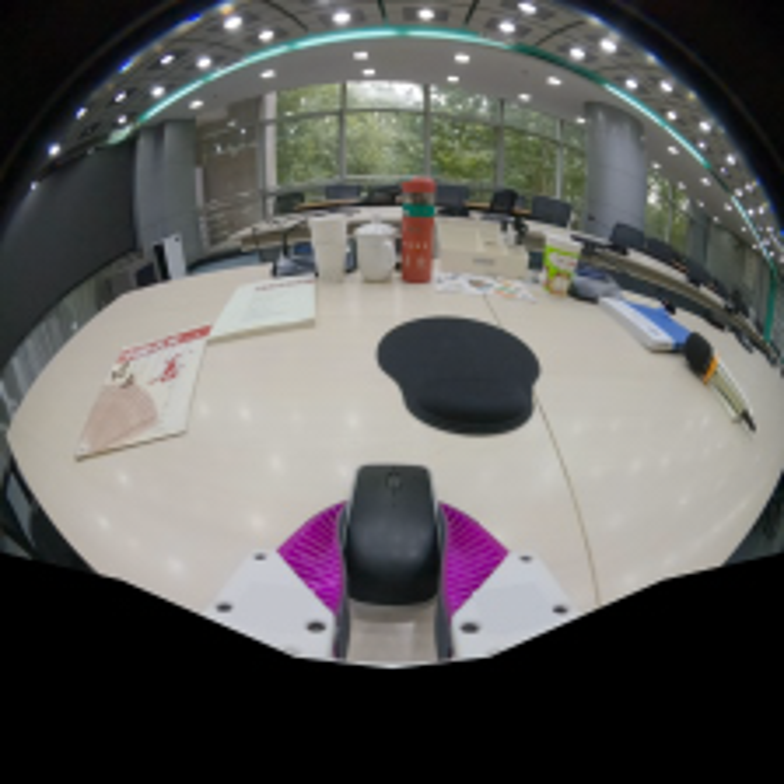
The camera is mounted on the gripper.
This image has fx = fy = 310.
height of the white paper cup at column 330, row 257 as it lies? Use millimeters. 83 mm
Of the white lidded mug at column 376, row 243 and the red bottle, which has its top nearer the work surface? the white lidded mug
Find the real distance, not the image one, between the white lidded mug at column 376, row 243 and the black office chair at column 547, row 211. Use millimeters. 3098 mm
